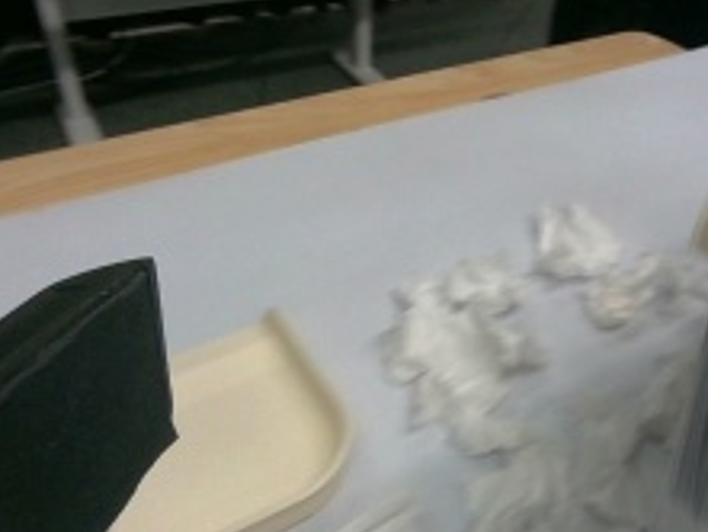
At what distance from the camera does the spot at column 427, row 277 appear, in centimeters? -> 36.2 cm
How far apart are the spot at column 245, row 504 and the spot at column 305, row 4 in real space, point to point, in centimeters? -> 223.8 cm
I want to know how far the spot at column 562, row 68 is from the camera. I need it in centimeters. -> 61.9 cm
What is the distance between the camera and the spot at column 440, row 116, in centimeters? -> 50.0 cm
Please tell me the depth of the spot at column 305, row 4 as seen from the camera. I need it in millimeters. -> 2291 mm
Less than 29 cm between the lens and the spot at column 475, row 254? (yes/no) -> no
